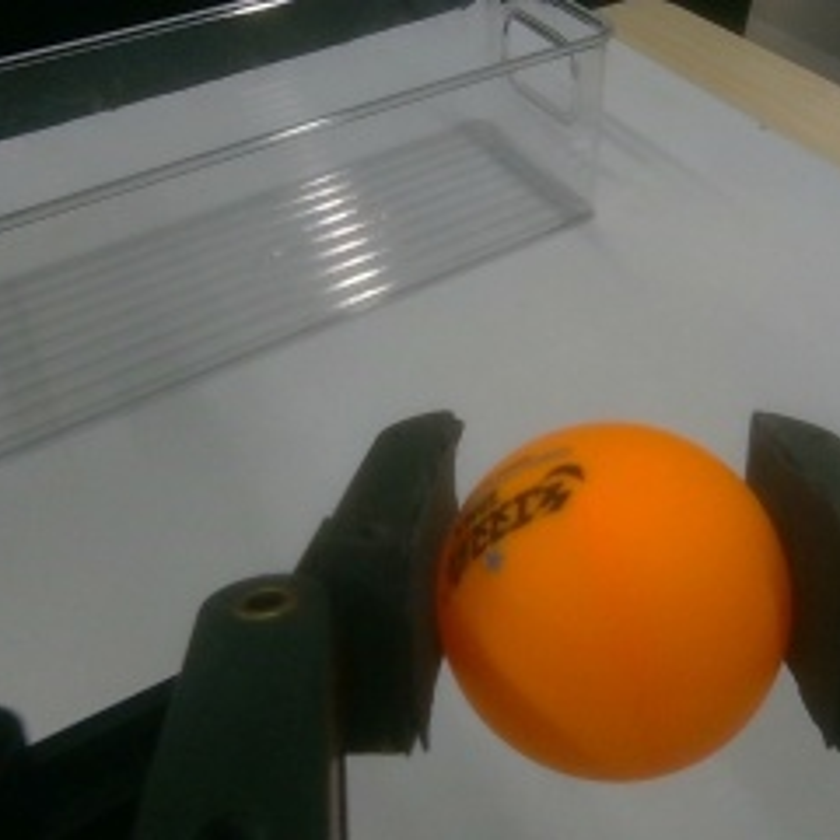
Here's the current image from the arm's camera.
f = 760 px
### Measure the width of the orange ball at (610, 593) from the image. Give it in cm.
3.6cm.

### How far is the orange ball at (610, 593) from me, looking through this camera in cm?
6.9cm.

